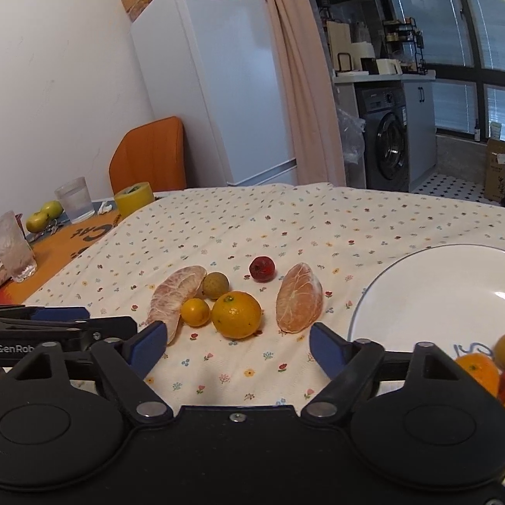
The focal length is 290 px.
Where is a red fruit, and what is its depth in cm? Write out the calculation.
Pixel: (262, 267)
Edges: (249, 269), (275, 269)
Span in the image = 275 − 249 = 26 px
Physical span ≈ 2.5 cm
Depth = focal length × physical span ÷ span in the image = 290 × 2.5 ÷ 26 = 27.9 cm
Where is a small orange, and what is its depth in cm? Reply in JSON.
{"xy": [476, 363], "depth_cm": 11.0}
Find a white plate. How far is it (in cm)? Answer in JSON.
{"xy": [454, 297], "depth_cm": 18.0}
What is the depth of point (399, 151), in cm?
158.8
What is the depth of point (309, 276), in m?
0.240
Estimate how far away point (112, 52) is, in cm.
102.0
